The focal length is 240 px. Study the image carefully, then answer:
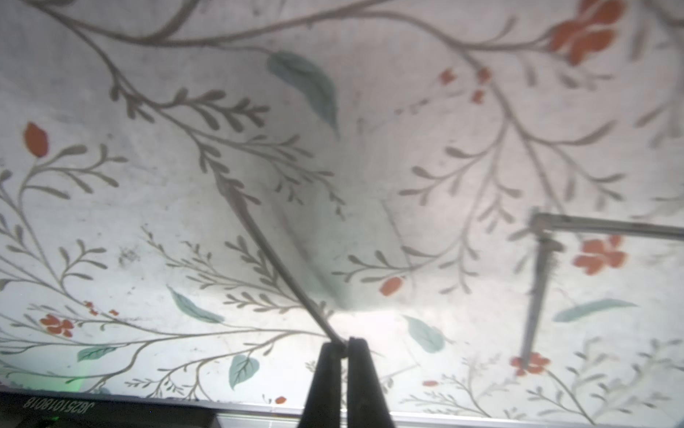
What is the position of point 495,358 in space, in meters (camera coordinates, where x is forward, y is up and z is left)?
(0.119, -0.066, -0.074)

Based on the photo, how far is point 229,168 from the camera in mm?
81

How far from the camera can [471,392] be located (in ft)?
0.434

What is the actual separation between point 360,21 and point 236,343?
0.441ft

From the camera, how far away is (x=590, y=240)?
87mm

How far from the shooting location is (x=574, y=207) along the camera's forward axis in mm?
82

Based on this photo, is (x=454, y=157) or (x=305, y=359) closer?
(x=454, y=157)

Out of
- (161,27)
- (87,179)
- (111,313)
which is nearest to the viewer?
(161,27)

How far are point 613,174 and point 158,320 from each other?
7.33 inches

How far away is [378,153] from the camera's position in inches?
3.01

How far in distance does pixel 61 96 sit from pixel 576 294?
0.190 metres

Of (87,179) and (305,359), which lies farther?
(305,359)

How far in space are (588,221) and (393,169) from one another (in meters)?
0.070

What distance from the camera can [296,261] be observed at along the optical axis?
0.097m

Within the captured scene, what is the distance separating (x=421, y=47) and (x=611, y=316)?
12.9cm

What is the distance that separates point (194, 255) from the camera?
9.8cm

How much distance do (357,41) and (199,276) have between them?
0.100m

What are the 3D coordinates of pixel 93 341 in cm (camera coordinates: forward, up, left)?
(12.6, -6.2, 12.9)

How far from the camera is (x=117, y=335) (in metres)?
0.123

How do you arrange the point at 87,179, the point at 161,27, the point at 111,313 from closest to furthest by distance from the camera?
the point at 161,27
the point at 87,179
the point at 111,313

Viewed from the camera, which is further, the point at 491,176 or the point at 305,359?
the point at 305,359

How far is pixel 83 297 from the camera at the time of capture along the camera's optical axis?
11.1 centimetres

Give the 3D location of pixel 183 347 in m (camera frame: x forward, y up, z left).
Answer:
(0.125, -0.064, 0.081)
